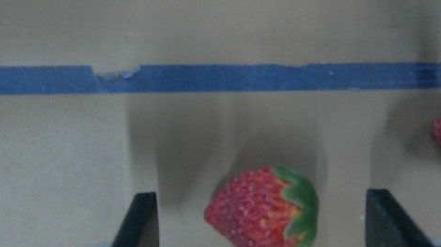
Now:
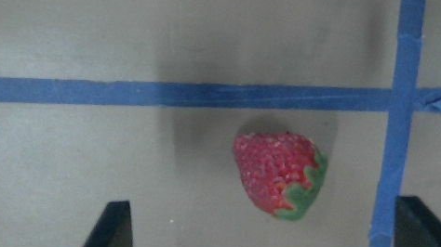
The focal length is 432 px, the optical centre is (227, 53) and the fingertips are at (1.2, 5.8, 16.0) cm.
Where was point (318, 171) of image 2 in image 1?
out of view
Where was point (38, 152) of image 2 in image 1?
[225, 145]
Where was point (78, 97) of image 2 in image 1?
[267, 83]
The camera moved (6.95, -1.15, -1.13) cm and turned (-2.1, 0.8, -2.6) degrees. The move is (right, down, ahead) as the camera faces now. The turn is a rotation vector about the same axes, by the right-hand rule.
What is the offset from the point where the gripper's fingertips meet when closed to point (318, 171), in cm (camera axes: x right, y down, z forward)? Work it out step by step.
In image 1: out of view, so can't triangulate
Depth ≈ 15.3 cm
Right of the camera = (x − centre x) × depth / focal length = (318 − 227) × 15.3 / 432 = 3.2 cm
Down from the camera = (y − centre y) × depth / focal length = (171 − 53) × 15.3 / 432 = 4.2 cm
Offset = (right, down, depth) − fingertips = (3.2, 4.2, 15.3) − (1.2, 5.8, 16.0) = (2.0, -1.6, -0.7) cm
Between the fingers? maybe
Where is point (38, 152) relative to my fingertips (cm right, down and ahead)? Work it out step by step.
In image 1: (225, 145)
Lens distortion: small
Corrected for the turn = (225, 145) rotated by (2.1, -0.8, 2.6) degrees = (215, 128)
Parallax in x = 215 − 38 = 177 px
Pixels from centre = 215 − 227 = -12 px
Depth = (focal length × move right − pixels from centre × move ahead) / parallax = (432 × 6.95 − (-12) × (-1.13)) / 177 = (3002.4 − 13.56) / 177 = 2988.84 / 177 = 16.9 cm
Right of the camera = (x − centre x) × depth / focal length = (38 − 227) × 16.9 / 432 = -7.4 cm
Down from the camera = (y − centre y) × depth / focal length = (152 − 53) × 16.9 / 432 = 3.9 cm
Offset = (right, down, depth) − fingertips = (-7.4, 3.9, 16.9) − (1.2, 5.8, 16.0) = (-8.6, -1.9, 0.9) cm
Between the fingers? no
